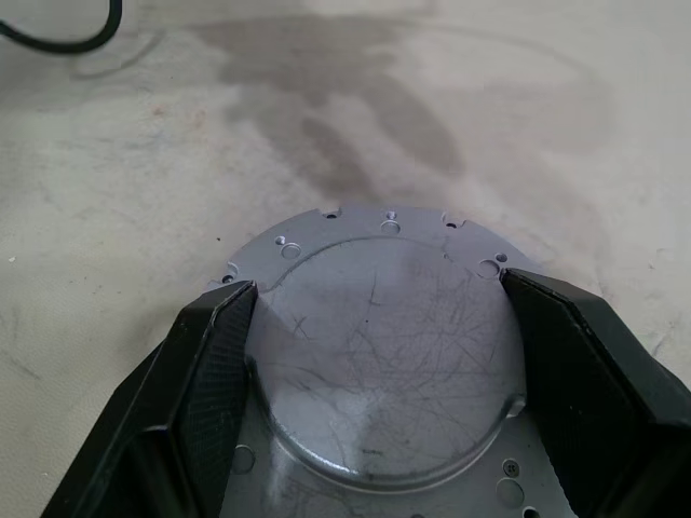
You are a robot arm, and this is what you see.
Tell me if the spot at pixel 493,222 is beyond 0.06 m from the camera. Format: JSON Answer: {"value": true}
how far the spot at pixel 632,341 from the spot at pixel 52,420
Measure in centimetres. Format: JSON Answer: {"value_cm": 13.4}
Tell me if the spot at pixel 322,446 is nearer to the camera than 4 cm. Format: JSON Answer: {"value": false}
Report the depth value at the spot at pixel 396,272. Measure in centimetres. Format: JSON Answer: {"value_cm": 10.4}
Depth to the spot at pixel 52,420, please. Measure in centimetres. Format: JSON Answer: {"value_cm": 11.2}
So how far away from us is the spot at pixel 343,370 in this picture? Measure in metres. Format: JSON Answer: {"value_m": 0.089}
